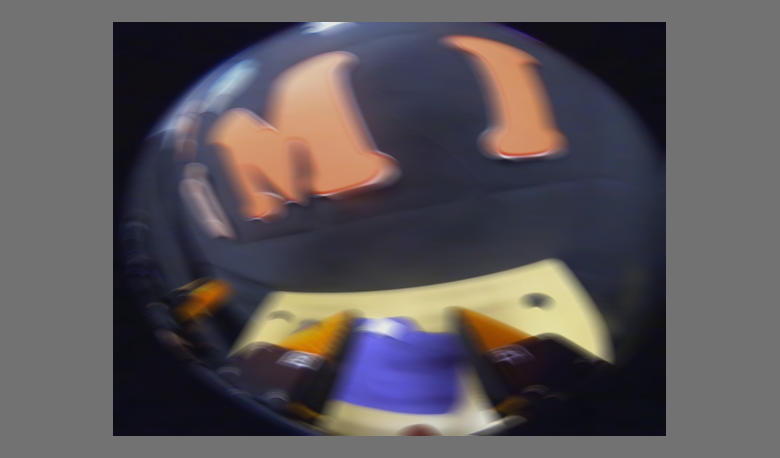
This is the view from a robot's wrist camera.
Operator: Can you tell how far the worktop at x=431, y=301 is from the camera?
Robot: 18.6 in
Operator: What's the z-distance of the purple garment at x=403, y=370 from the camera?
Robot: 10.9 in
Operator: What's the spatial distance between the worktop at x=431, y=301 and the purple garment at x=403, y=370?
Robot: 9.4 in
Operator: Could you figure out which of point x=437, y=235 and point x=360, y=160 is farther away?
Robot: point x=437, y=235
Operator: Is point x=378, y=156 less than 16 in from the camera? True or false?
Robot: true
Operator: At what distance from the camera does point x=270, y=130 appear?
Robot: 9.0 in
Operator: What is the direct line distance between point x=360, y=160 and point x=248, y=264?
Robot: 23.2 in
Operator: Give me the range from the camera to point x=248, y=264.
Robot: 20.4 in
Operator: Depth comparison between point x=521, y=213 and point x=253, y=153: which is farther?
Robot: point x=521, y=213
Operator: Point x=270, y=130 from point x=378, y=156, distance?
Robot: 8.1 in
